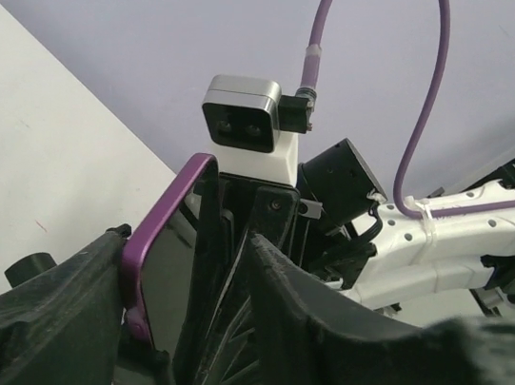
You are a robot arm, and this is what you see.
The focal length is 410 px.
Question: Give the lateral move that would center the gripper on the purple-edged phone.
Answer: Left by 0.8 centimeters

